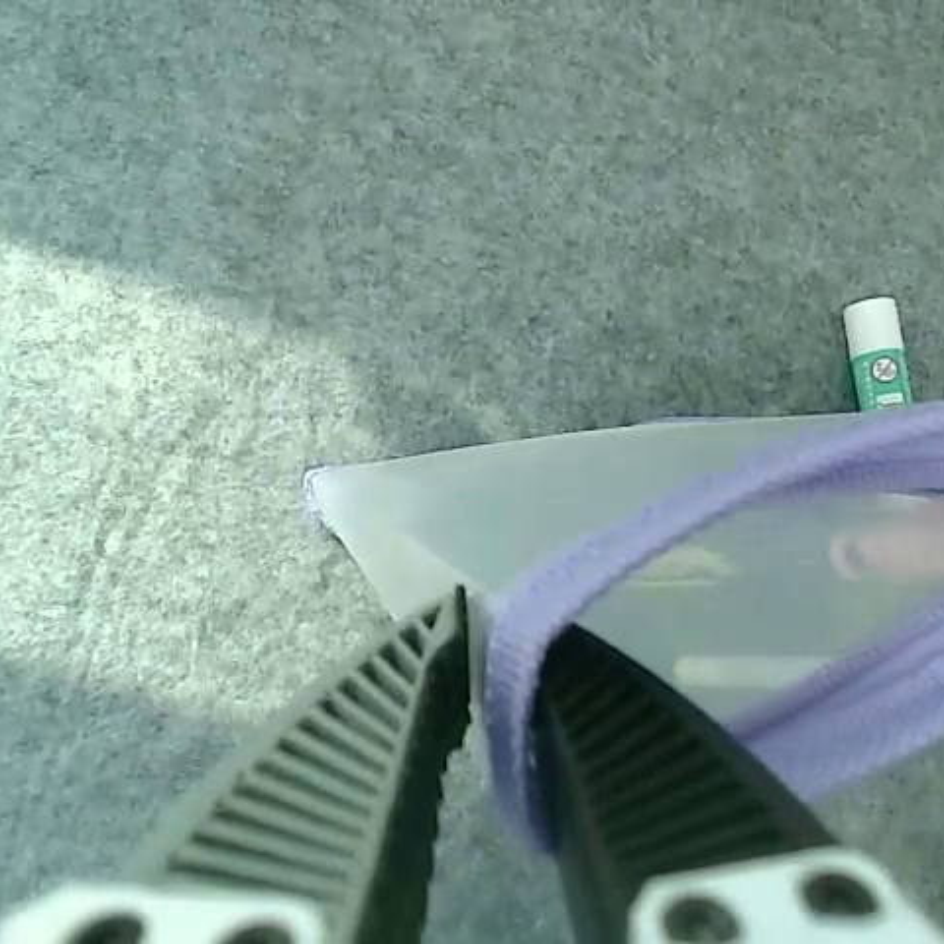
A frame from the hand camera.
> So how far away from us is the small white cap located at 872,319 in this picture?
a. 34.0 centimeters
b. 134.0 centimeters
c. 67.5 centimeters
a
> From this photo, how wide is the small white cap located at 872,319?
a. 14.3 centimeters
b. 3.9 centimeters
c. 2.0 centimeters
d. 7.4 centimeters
c
